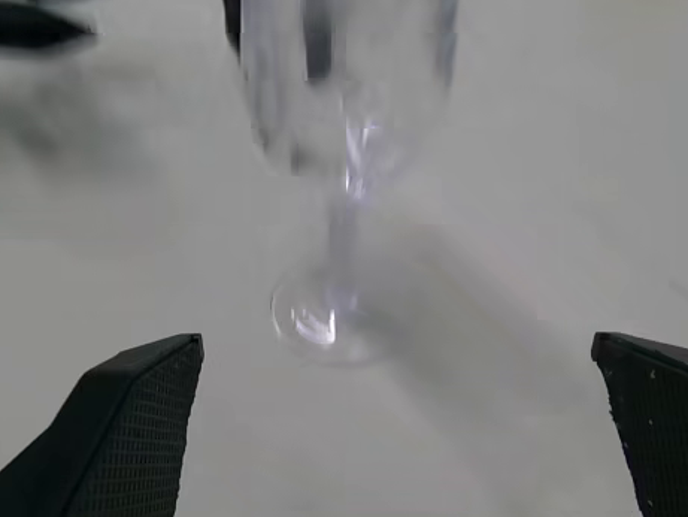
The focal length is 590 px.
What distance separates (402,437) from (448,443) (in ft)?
0.061

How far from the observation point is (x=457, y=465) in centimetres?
22.3

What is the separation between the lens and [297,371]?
258 millimetres

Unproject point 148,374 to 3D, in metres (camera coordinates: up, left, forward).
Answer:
(-0.016, 0.026, 0.078)

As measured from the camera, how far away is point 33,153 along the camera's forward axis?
35.0 centimetres

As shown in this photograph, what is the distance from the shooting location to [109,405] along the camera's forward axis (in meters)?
0.068

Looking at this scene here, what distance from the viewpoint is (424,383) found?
0.841 ft

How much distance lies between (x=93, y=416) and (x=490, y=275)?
0.255 metres

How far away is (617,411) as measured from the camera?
0.095 meters

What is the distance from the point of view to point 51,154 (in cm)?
35.0

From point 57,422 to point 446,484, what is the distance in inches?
7.06

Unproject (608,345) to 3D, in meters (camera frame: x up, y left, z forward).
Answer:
(-0.015, -0.044, 0.098)

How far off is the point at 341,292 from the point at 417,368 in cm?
5.4

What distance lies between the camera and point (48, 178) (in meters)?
0.336

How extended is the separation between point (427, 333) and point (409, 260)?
45 millimetres

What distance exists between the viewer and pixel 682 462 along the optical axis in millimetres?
76

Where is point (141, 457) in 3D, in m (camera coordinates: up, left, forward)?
(-0.025, 0.026, 0.073)

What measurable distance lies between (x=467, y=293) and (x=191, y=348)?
0.699 ft
